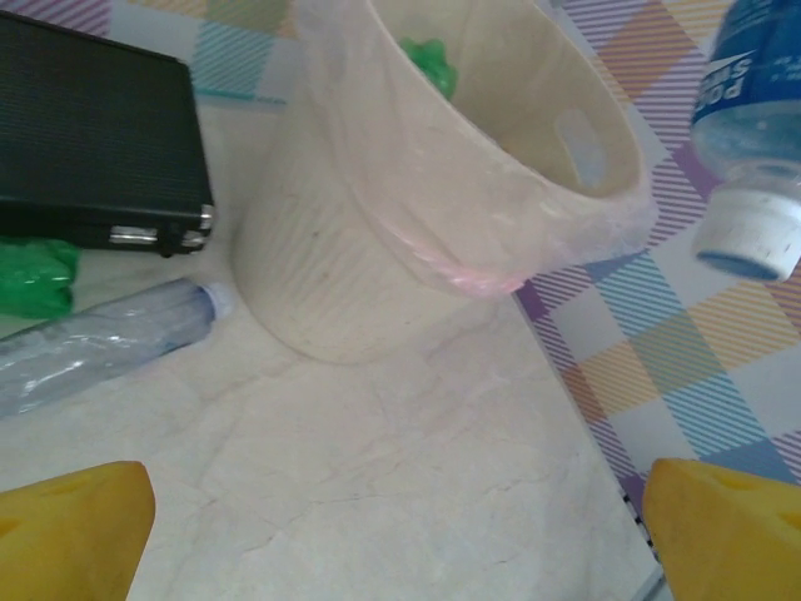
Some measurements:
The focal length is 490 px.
L/R offset from the jaws to the black case located at (95, 125) = 248 mm to the left
wrist-cam vertical offset from the tool axis to the black case located at (95, 125) = 27 mm up
the black case located at (95, 125) approach depth from the jaw tips = 361 mm
